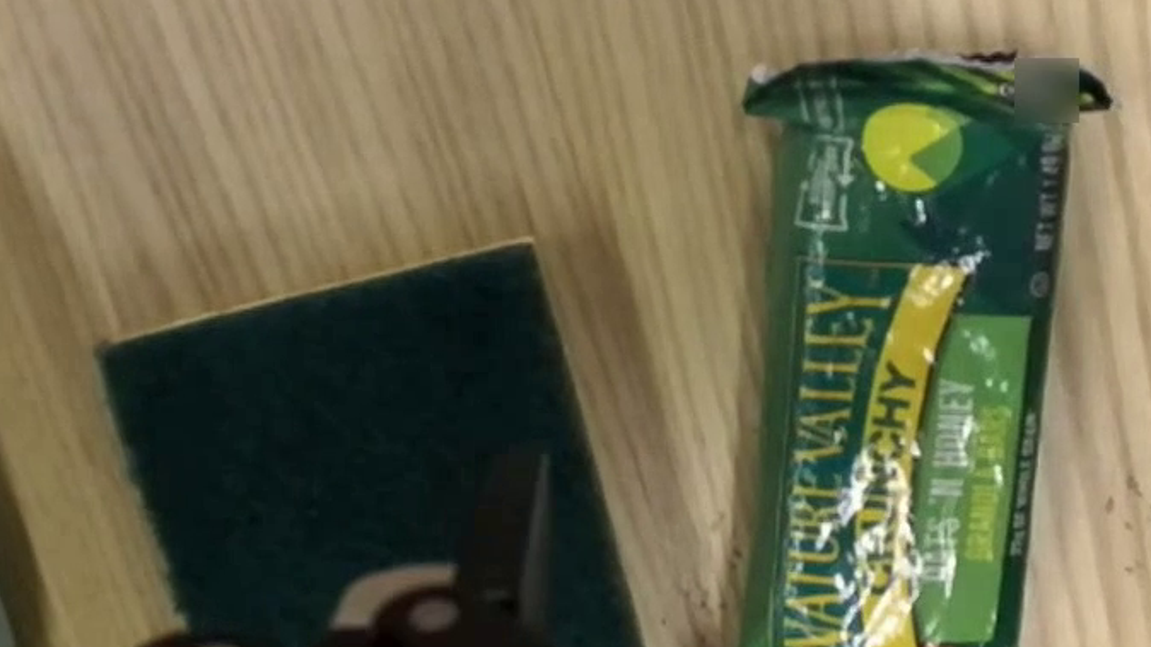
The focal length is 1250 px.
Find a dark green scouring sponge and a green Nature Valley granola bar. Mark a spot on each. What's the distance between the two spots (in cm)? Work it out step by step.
Dark green scouring sponge: pixel (323, 407), depth: about 19.4 cm
Green Nature Valley granola bar: pixel (923, 151), depth: about 18.2 cm
Gap across the image: about 9.8 cm
Depth gap = 19.4 - 18.2 = 1.2 cm
Straight-line distance = sqrt(gap across the image^2 + depth gap^2) = sqrt(9.8^2 + 1.2^2) = 9.9 cm
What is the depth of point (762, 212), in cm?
20.5
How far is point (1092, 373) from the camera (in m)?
0.213
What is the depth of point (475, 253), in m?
0.195
